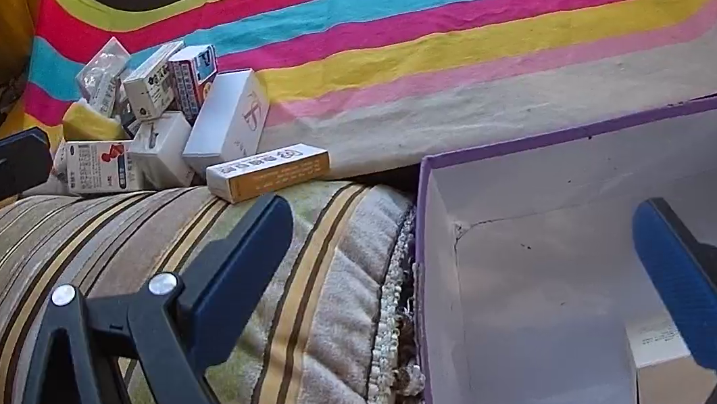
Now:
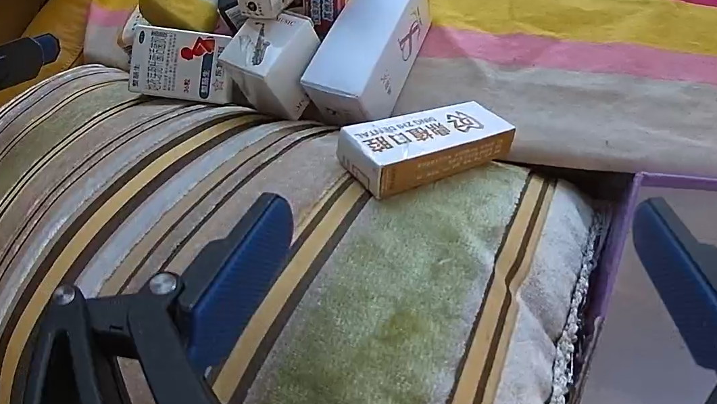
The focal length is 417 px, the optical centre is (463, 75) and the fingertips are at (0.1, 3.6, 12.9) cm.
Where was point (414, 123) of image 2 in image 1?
[253, 159]
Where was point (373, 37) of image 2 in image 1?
[223, 115]
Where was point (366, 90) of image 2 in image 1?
[224, 149]
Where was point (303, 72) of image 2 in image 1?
[183, 148]
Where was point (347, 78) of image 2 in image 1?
[211, 144]
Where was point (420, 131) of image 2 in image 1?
[256, 161]
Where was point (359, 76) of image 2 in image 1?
[217, 141]
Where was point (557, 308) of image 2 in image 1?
[373, 257]
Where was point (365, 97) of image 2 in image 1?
[224, 154]
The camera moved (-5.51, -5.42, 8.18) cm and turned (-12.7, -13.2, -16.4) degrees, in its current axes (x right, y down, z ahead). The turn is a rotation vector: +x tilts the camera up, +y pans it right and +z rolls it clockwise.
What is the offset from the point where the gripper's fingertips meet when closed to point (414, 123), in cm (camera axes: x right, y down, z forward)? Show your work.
Match in image 1: (253, 159)
Lens distortion: large, but it mostly cancels out here
With the camera's turn undone = (253, 159) rotated by (12.7, 13.2, 16.4) degrees = (362, 19)
Parallax in y = 19 - 123 = -104 px
Pixels from centre = 19 - 75 = -56 px
Depth = (focal length * move down - pixels from centre * move ahead) / parallax = (417 * (-5.42) - (-56) * 8.18) / (-104) = (-2260.14 - (-458.08)) / (-104) = -1802.06 / (-104) = 17.3 cm
Right of the camera = (x - centre x) * depth / focal length = (414 - 463) * 17.3 / 417 = -2.0 cm
Down from the camera = (y - centre y) * depth / focal length = (123 - 75) * 17.3 / 417 = 2.0 cm
Offset = (right, down, depth) - fingertips = (-2.0, 2.0, 17.3) - (0.1, 3.6, 12.9) = (-2.1, -1.6, 4.4) cm
If I closed now, would that point be between the fingertips? no
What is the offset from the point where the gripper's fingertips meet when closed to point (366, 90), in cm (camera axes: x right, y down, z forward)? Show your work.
Match in image 1: (224, 149)
Lens distortion: large, but it mostly cancels out here
With the camera's turn undone = (224, 149) rotated by (12.7, 13.2, 16.4) degrees = (340, 3)
Parallax in y = 3 - 90 = -87 px
Pixels from centre = 3 - 75 = -72 px
Depth = (focal length * move down - pixels from centre * move ahead) / parallax = (417 * (-5.42) - (-72) * 8.18) / (-87) = (-2260.14 - (-588.96)) / (-87) = -1671.18 / (-87) = 19.2 cm
Right of the camera = (x - centre x) * depth / focal length = (366 - 463) * 19.2 / 417 = -4.5 cm
Down from the camera = (y - centre y) * depth / focal length = (90 - 75) * 19.2 / 417 = 0.7 cm
Offset = (right, down, depth) - fingertips = (-4.5, 0.7, 19.2) - (0.1, 3.6, 12.9) = (-4.6, -2.9, 6.3) cm
If I closed now, would that point be between the fingertips? no
